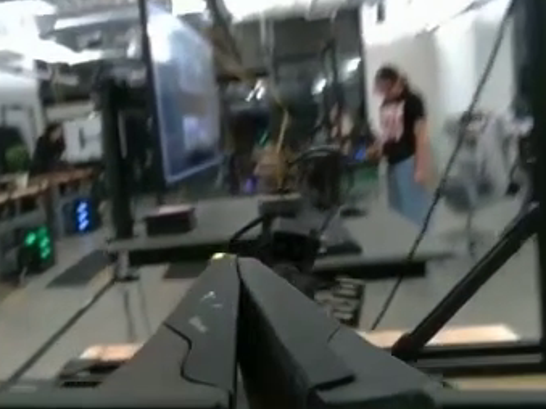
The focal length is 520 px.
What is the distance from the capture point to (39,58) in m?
5.50

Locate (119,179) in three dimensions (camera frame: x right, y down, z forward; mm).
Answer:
(-391, -64, 1286)

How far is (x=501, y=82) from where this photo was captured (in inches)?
186.49

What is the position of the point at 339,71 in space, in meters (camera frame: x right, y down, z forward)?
(0.640, -1.345, 5.430)

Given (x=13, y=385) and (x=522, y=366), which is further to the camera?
(x=13, y=385)

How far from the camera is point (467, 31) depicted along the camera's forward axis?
5428 millimetres

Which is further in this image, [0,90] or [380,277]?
[0,90]

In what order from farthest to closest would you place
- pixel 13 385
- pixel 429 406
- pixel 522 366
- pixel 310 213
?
pixel 13 385 → pixel 522 366 → pixel 310 213 → pixel 429 406

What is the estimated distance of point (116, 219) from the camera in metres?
1.29

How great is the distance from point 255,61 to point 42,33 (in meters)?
2.35

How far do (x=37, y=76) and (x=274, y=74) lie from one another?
2819 millimetres

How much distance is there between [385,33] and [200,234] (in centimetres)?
471.2

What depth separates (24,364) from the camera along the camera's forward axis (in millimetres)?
3232

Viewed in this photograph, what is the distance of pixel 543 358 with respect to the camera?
81.2 centimetres

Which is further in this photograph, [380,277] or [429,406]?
[380,277]

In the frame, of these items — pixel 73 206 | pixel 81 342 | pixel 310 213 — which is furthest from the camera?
pixel 73 206

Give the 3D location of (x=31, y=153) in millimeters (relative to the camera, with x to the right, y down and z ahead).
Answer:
(-2783, -586, 5654)

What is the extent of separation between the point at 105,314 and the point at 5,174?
94.69 inches

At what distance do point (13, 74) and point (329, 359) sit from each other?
6561 mm

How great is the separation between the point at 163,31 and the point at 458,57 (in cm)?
474.6

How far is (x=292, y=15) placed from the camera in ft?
17.61

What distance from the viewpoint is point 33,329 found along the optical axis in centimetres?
385.2

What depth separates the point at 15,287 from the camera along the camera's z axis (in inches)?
195.52
